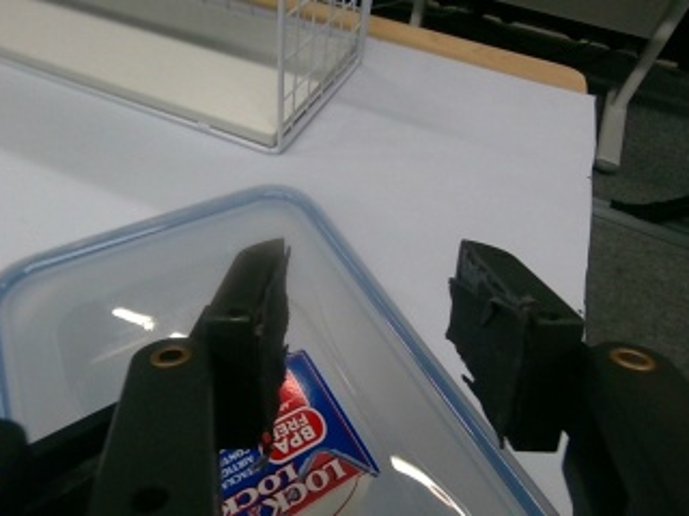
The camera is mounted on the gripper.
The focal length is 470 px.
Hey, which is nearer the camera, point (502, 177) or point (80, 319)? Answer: Point (80, 319) is closer.
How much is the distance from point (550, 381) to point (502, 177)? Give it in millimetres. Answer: Just about 276 millimeters.
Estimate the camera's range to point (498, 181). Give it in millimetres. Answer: Estimated at 326 millimeters.
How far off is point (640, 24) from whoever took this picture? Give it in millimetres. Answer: 1401 millimeters or so.
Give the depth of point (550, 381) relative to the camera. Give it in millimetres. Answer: 76 millimeters, roughly.
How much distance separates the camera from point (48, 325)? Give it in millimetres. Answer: Looks like 218 millimeters.
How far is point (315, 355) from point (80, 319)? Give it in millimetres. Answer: Roughly 116 millimeters.
